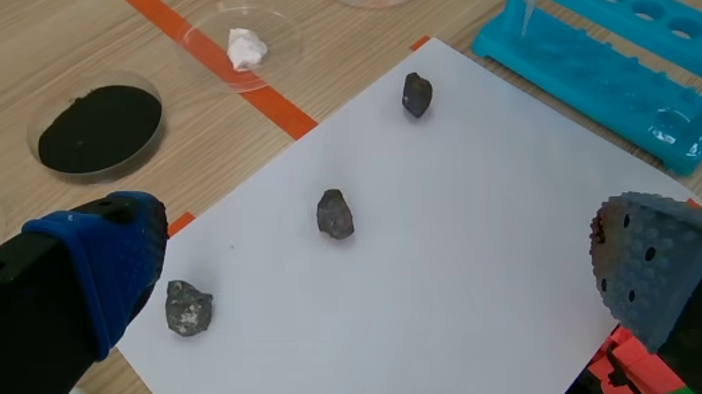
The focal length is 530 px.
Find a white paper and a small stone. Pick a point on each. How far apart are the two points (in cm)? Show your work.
White paper: pixel (374, 371), depth ~ 26.4 cm
Small stone: pixel (188, 307), depth ~ 26.7 cm
Gap in the image plane ~ 9.9 cm
Depth gap = 26.7 - 26.4 = 0.3 cm
Total distance = sqrt(gap in the image plane**2 + depth gap**2) = sqrt(9.9**2 + 0.3**2) = 9.9 cm
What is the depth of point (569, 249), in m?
0.296
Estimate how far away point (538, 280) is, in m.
0.287
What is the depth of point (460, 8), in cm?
40.5
